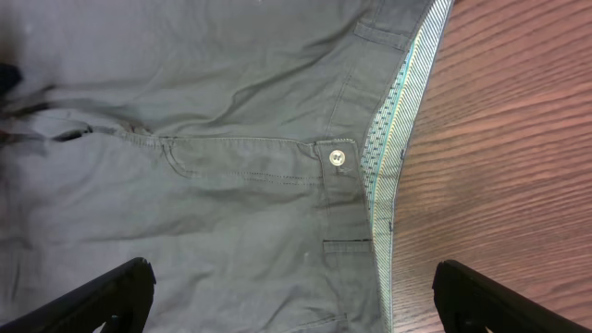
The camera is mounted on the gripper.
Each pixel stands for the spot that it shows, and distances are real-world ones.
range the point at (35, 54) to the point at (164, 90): 19.1 cm
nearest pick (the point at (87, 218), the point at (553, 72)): the point at (553, 72)
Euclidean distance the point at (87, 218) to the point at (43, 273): 10.6 cm
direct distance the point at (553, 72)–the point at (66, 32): 52.3 cm
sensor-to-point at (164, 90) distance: 33.9 cm
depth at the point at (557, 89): 25.8 cm
